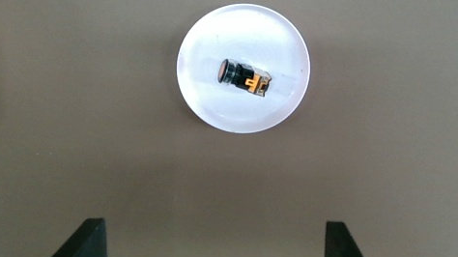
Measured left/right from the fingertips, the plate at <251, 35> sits 2.5 cm to the right.
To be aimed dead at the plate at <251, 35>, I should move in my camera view up.
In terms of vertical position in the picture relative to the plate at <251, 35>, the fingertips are further down.
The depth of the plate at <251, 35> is 52.4 cm.
